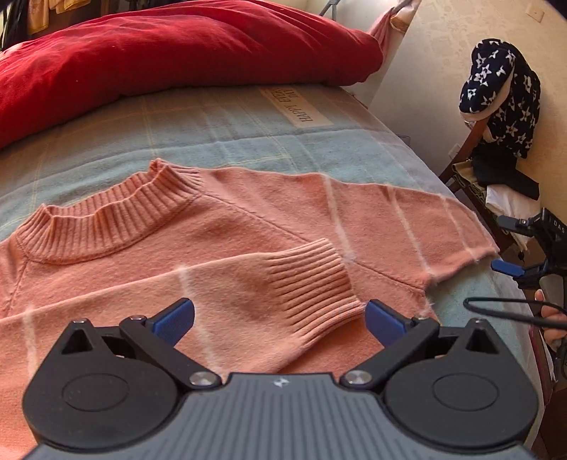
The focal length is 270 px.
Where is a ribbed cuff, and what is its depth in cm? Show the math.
Location: (310, 281)
Edge pixels: (293, 248), (332, 329)
Span in pixels = √((332 - 293)² + (329 - 248)²) = 90 px
Actual span ≈ 7.0 cm
Distance = focal length · actual span / span in pixels = 270 · 7.0 / 90 = 21.0 cm
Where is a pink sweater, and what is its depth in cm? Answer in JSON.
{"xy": [278, 261], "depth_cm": 20.3}
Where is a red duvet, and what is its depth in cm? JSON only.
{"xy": [89, 75], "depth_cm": 23.8}
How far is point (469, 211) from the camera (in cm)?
40.0
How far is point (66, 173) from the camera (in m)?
0.221
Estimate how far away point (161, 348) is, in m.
0.071
